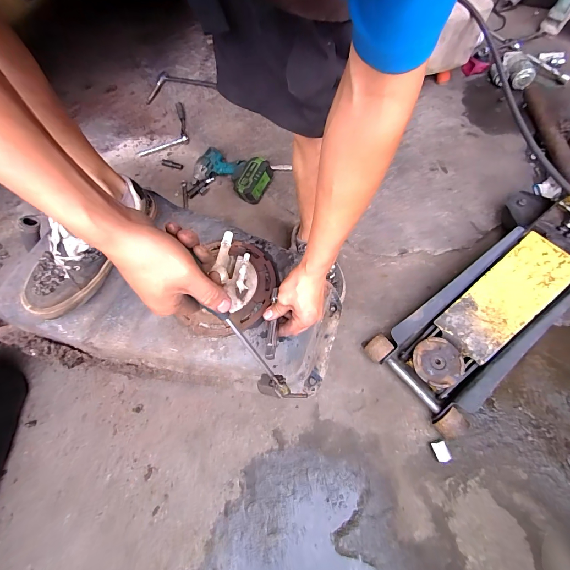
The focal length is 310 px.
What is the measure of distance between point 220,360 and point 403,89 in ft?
1.418

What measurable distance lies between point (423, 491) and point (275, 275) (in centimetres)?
52.6

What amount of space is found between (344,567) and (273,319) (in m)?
0.497

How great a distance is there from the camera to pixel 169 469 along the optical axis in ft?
2.268

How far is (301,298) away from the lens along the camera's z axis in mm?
437

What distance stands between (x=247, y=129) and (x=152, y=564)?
1.242 metres

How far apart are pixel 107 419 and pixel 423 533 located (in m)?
0.711

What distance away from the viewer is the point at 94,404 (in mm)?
768

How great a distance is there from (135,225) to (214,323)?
0.287 m

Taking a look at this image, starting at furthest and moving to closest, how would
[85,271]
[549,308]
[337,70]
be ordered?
[549,308] → [85,271] → [337,70]

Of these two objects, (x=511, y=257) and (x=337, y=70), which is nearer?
(x=337, y=70)

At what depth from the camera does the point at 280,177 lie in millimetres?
1036

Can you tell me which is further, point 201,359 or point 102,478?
point 102,478

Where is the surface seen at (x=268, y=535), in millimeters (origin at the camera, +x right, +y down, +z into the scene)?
(-31, 488, 623)

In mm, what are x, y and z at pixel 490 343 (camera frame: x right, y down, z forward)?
(455, 127, 690)

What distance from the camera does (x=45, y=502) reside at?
67.0 cm

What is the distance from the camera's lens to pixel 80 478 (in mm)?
692

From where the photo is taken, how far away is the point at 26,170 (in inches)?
8.43

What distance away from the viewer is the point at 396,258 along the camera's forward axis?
903 mm

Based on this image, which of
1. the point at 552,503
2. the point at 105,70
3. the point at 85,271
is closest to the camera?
the point at 85,271

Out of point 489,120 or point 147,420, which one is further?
point 489,120

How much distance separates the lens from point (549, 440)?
662 mm

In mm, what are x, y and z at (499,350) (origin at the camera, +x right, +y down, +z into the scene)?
(467, 141, 678)
